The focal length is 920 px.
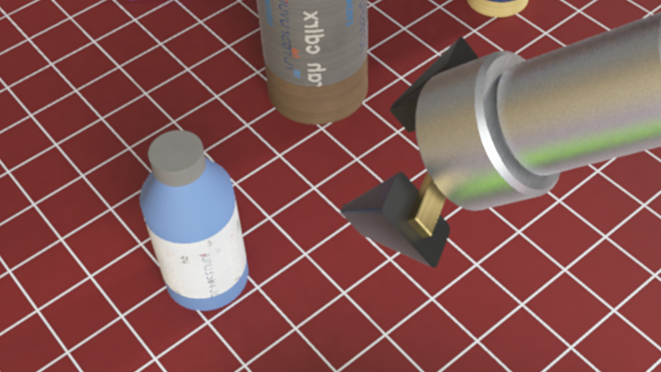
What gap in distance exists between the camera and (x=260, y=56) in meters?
0.723

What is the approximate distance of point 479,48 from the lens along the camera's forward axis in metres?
0.720

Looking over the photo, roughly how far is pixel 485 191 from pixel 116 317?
28.2 centimetres

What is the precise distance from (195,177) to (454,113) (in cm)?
16.8

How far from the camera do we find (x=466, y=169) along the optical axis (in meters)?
0.397

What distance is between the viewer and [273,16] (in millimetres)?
606

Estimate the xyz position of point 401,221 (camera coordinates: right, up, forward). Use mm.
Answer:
(31, -15, 402)

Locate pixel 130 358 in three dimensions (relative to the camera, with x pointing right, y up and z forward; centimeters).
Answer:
(-12.3, -10.6, 56.1)

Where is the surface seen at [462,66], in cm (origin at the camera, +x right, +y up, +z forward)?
(5.9, 5.4, 41.2)

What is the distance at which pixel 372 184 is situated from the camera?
639mm

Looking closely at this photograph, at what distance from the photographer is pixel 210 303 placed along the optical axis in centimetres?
57.6

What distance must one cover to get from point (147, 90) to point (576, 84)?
0.417 meters

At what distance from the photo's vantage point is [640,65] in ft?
1.130

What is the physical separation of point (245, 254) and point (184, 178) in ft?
0.336

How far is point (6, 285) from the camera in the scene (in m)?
0.597

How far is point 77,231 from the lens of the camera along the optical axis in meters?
0.622
